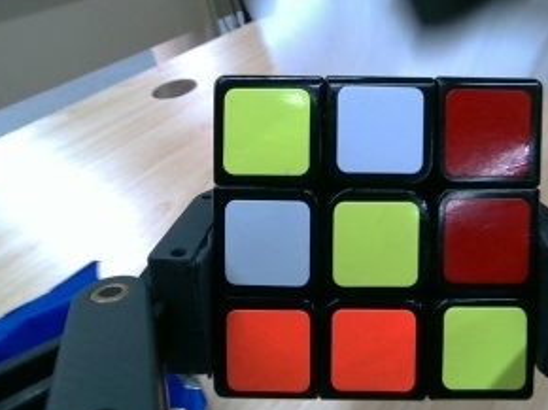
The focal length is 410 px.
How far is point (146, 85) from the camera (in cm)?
46.6
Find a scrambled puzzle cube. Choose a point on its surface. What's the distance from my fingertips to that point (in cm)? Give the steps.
Where the fingertips would meet: pixel (354, 231), depth ≈ 11.2 cm
Scrambled puzzle cube: pixel (376, 169), depth ≈ 7.7 cm
Ahead = object depth - fingertip depth = 7.7 - 11.2 = -3.5 cm
Right of the fingertips ≈ 0.1 cm
Down from the fingertips ≈ -1.4 cm
Straight-line distance = sqrt(ahead^2 + right^2 + down^2) = sqrt((-3.5)^2 + 0.1^2 + (-1.4)^2) = 3.8 cm
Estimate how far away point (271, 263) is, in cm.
7.9
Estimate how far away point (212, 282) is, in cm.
8.0
